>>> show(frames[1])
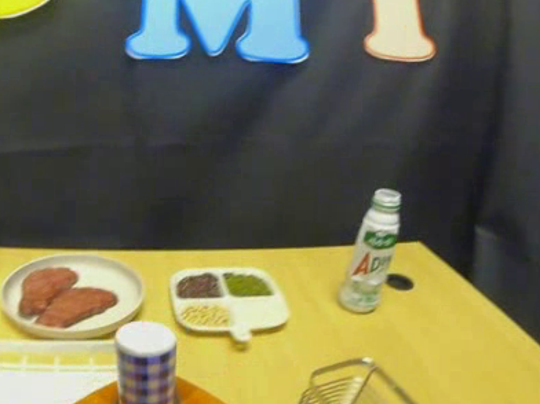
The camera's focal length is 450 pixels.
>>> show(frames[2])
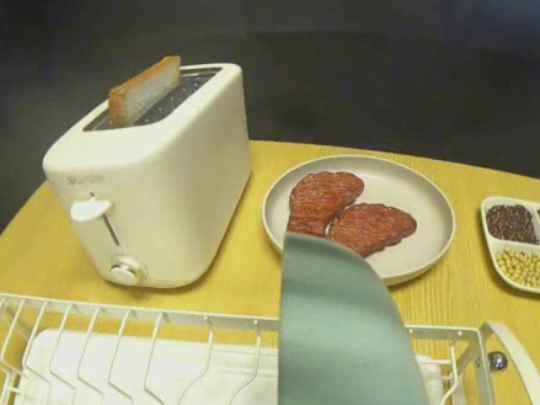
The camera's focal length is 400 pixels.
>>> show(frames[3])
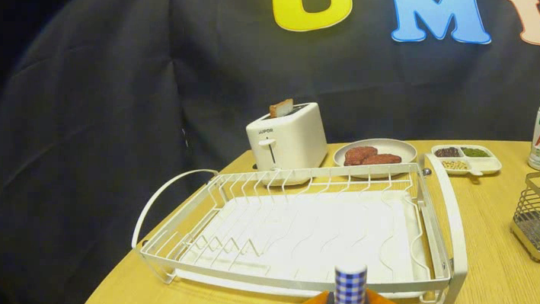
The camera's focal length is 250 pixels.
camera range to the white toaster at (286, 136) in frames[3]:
19.7 in
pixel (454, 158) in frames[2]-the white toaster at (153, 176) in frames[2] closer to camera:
The white toaster at (153, 176) in frames[2]
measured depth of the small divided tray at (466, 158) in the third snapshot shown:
16.6 in
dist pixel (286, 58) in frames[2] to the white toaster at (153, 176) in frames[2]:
14.5 in
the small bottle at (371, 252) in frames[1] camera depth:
22.9 in
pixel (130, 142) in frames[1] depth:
30.0 in
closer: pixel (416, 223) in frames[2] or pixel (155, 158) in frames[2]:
Pixel (155, 158) in frames[2]
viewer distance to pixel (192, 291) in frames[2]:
14.7 in
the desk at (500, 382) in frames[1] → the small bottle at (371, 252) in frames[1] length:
10.6 in
